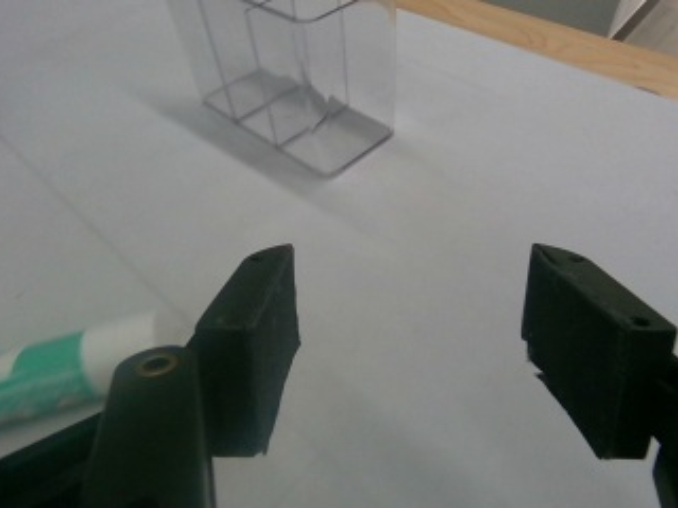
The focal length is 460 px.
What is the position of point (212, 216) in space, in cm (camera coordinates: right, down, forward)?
(-6.5, -1.9, 24.3)

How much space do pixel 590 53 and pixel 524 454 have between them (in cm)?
33.4

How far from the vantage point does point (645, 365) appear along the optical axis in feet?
0.221

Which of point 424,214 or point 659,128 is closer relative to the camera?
point 424,214

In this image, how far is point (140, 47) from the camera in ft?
1.222

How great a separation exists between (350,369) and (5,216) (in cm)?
20.8

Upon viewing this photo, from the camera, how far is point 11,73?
14.11 inches

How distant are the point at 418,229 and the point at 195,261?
0.355 ft

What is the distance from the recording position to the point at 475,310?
0.192 meters

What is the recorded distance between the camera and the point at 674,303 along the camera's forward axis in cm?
18.5

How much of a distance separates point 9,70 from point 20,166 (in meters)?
0.129

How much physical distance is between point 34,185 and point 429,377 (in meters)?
0.245

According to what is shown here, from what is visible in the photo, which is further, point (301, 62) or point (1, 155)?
point (1, 155)

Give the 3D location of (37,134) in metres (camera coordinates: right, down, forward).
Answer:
(-0.192, -0.077, 0.305)

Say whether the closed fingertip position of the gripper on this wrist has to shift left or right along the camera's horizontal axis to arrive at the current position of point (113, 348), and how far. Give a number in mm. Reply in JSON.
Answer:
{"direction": "left", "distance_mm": 96}

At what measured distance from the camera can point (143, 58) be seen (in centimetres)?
36.0

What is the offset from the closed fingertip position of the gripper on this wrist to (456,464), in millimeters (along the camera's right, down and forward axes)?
(24, 64, 42)

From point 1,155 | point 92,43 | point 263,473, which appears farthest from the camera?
point 92,43

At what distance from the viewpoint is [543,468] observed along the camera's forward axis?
150 millimetres

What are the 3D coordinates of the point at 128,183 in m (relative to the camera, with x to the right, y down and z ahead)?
(-0.118, -0.040, 0.266)

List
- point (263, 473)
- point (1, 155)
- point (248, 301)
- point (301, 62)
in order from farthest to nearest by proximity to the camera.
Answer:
point (1, 155)
point (301, 62)
point (263, 473)
point (248, 301)

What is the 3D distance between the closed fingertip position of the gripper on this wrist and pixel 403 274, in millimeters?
97

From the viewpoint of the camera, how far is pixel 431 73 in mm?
317

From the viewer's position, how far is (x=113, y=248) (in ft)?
0.768

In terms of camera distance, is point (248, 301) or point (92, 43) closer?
point (248, 301)

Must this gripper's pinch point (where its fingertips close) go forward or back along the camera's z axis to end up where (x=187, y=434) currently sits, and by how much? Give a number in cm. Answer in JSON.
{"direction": "back", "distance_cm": 5.4}

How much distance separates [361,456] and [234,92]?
20.9 cm
